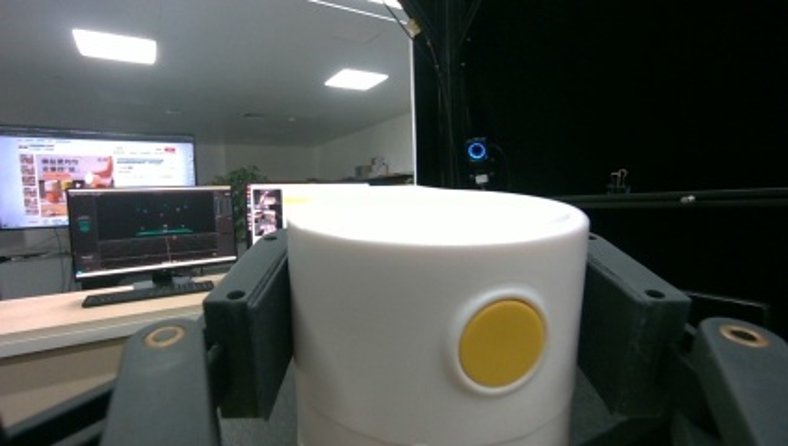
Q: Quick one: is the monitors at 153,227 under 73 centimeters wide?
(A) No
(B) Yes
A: (B)
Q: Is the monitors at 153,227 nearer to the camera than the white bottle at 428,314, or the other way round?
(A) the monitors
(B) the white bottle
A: (B)
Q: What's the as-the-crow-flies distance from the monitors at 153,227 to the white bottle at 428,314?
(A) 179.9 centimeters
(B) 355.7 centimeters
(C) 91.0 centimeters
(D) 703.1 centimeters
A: (A)
